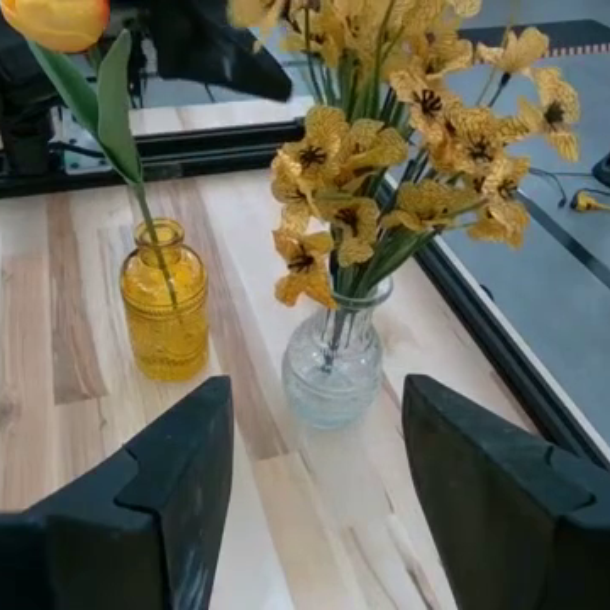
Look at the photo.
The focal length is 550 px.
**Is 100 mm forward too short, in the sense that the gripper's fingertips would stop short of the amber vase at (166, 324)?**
yep

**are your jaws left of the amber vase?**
nope

